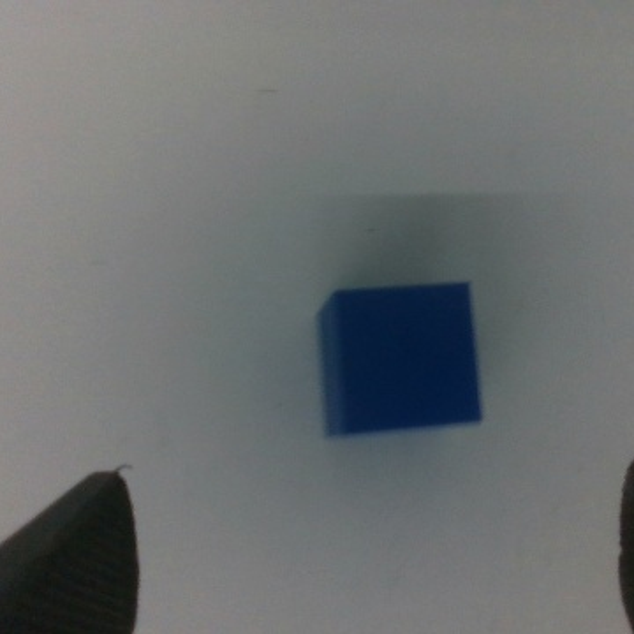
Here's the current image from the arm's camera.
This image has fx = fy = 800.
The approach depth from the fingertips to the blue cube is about sixteen centimetres.
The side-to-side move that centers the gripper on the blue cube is one centimetre to the right.
